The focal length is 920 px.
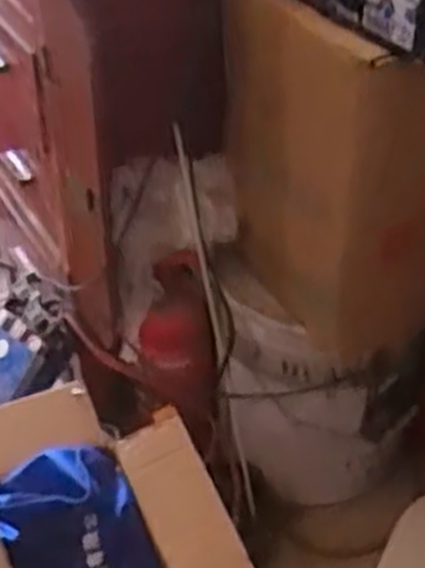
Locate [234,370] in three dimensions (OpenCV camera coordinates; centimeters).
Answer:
(2.7, 10.3, 111.1)

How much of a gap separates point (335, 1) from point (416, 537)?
2.326 ft

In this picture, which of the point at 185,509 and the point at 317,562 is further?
the point at 317,562

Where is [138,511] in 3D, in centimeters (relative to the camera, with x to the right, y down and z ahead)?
(-7.9, 24.4, 100.2)

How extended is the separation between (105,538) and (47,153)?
1.525ft

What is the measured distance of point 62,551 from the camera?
0.950 m

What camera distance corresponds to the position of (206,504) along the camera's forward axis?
3.299 feet

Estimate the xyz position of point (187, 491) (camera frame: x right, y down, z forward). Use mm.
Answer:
(-26, 225, 1006)

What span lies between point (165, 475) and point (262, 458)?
26.2 cm

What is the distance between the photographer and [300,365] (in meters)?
1.086

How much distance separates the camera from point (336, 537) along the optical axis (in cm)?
122.5

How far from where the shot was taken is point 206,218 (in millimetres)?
1102

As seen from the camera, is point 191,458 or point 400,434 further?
point 400,434

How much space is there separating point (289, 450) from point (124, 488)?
31.2 cm

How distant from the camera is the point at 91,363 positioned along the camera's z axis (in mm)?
1236

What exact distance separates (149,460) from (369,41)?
49.8 cm

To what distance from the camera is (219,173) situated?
3.562 ft

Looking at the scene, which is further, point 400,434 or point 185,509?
point 400,434

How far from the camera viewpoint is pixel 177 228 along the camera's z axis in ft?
3.588

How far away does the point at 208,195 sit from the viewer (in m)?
1.093

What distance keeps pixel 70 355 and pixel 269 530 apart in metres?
0.349
